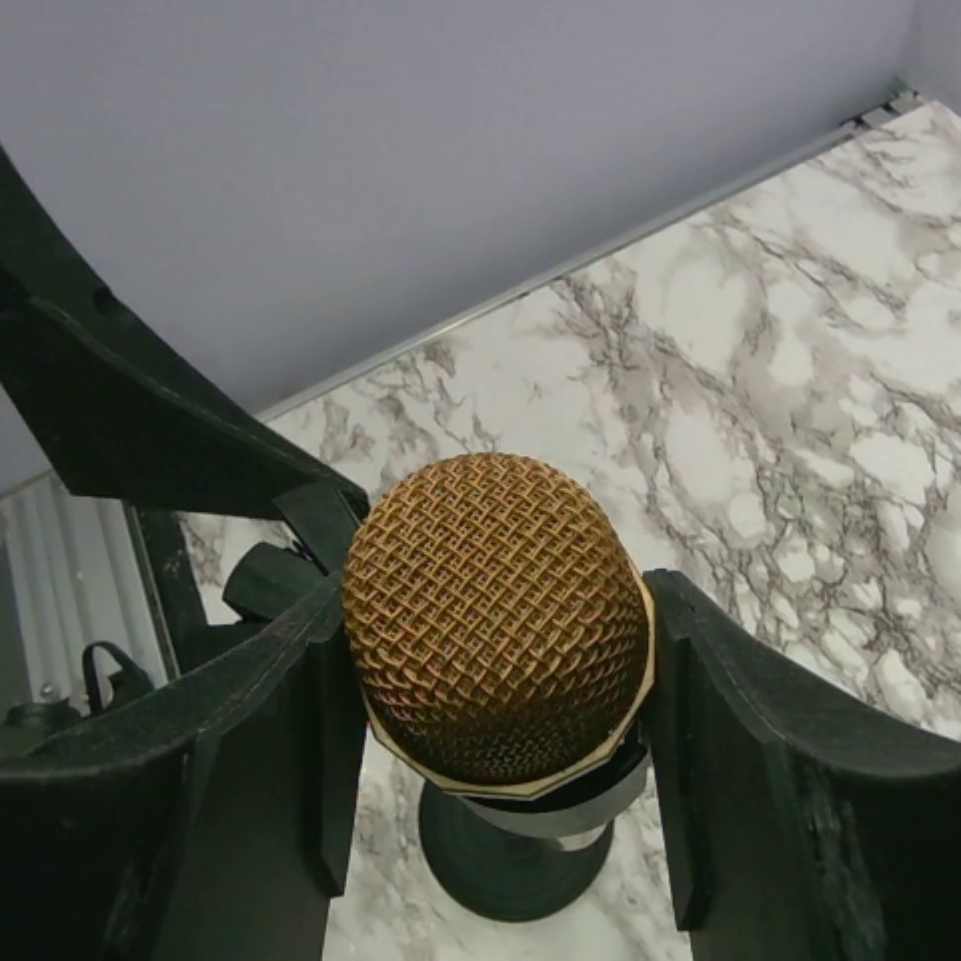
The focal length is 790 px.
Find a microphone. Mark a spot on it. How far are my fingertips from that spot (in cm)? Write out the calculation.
Where the fingertips would meet: pixel (511, 589), depth ≈ 14.9 cm
Microphone: pixel (501, 609), depth ≈ 10.4 cm
Forward = object depth − fingertip depth = 10.4 − 14.9 = -4.5 cm
Right of the fingertips ≈ 0.0 cm
Down from the fingertips ≈ -0.3 cm
Distance = √(forward² + right² + down²) = √((-4.5)² + 0.0² + (-0.3)²) = 4.5 cm
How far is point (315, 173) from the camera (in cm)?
51.4
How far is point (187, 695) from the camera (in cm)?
8.7
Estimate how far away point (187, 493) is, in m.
0.200
